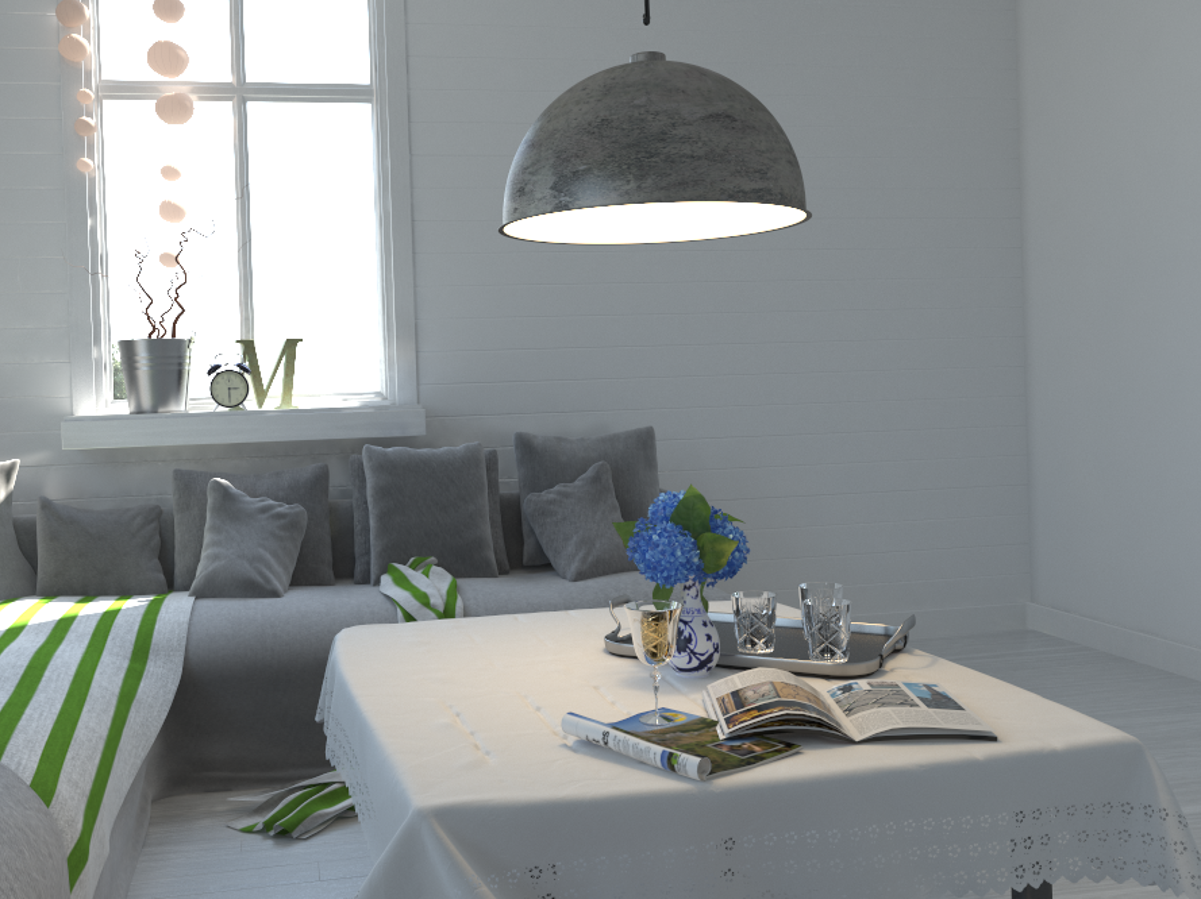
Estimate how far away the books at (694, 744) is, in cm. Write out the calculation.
Endpoints: (562, 719), (798, 748)
Physical span ≈ 37.0 cm
Apparent span = √((798 - 562)² + (748 - 719)²) = 238 px
Focal length ≈ 1200 px
Distance = focal length × physical span / apparent span = 1200 × 37.0 / 238 = 186.6 cm
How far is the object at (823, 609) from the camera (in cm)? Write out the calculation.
Endpoints: (819, 582), (819, 643)
Physical span ≈ 13.0 cm
Apparent span = 643 - 582 = 61 px
Distance = focal length × physical span / apparent span = 1200 × 13.0 / 61 = 255.7 cm
